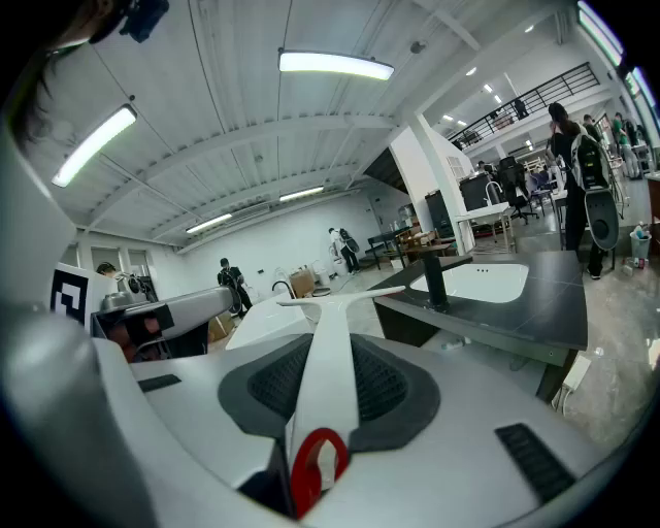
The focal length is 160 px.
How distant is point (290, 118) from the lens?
5.628ft

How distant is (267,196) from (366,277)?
340.3cm

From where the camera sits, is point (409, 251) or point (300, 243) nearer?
point (409, 251)

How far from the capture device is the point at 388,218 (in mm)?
5488

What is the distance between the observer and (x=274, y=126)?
1679 mm

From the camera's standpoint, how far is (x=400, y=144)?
2.86 m

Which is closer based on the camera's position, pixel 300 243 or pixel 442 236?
pixel 442 236

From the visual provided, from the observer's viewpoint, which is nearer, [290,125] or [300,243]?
[290,125]

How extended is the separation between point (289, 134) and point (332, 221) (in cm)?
328.8

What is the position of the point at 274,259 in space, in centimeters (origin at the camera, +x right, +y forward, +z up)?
(-178.4, 475.5, 2.8)

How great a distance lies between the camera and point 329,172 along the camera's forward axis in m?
3.69

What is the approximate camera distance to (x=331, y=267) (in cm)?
518.5

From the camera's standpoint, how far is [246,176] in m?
2.73

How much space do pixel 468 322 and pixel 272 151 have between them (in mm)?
3187

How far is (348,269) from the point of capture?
4.79 metres

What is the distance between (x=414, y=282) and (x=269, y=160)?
10.266 feet

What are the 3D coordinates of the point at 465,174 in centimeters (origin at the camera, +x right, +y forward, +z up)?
(389.0, 335.7, 248.1)
